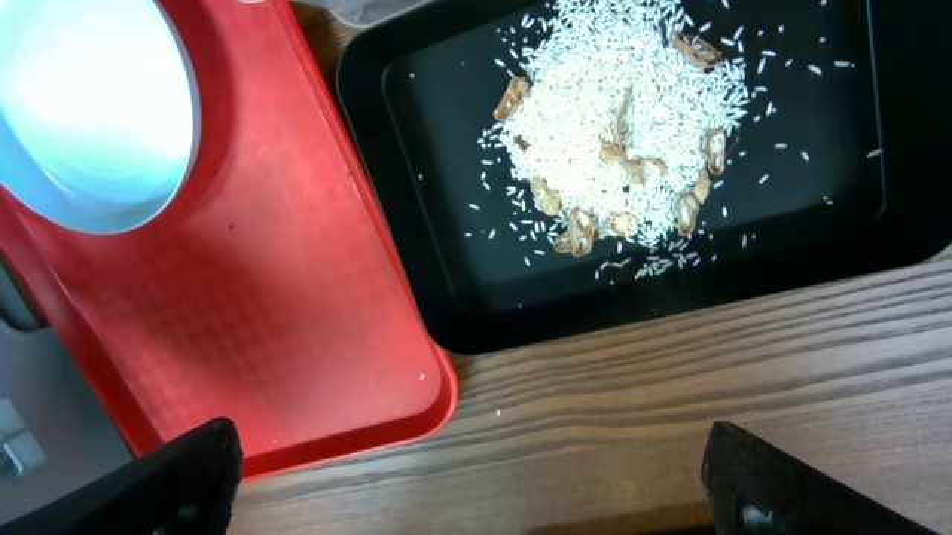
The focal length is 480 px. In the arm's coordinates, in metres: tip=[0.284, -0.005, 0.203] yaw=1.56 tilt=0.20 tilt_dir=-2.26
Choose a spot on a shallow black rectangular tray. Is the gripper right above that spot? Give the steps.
Shallow black rectangular tray: pixel (421, 80)
Going straight down, the gripper lands at: (528, 223)
Error right in the image ≈ -0.064 m
Error up in the image ≈ 0.081 m
Image right, in the arm's axes = (cos(yaw), sin(yaw)) = (cos(1.56), sin(1.56)) = (0.011, 1.000)
Image up, in the arm's axes = (-sin(yaw), cos(yaw)) = (-1.000, 0.011)
Move = error right × image right + error up × image up = -0.064 × (0.011, 1.000) + 0.081 × (-1.000, 0.011) = (-0.082, -0.063) m
Goal = tip + move = (0.284, -0.005) + (-0.082, -0.063) = (0.202, -0.068) m
Distance to move = √((-0.082)² + (-0.063)²) = 0.103 m
Lined up (within 0.02 m)? 0.103 ≥ 0.02, so no
